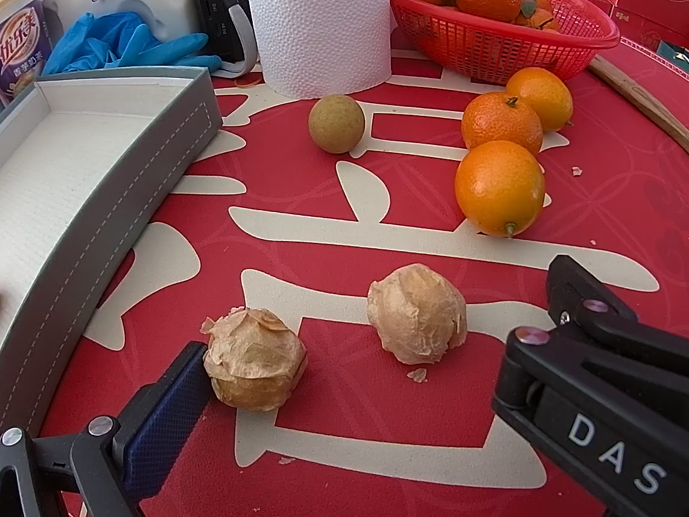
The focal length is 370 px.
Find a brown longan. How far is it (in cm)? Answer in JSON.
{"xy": [336, 124], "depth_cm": 15.3}
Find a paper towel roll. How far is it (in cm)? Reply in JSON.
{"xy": [321, 9], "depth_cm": 15.5}
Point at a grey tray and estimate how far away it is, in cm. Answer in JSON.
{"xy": [140, 166], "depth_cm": 12.8}
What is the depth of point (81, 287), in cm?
10.8
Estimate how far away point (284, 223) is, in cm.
14.6
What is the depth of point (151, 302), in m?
0.124
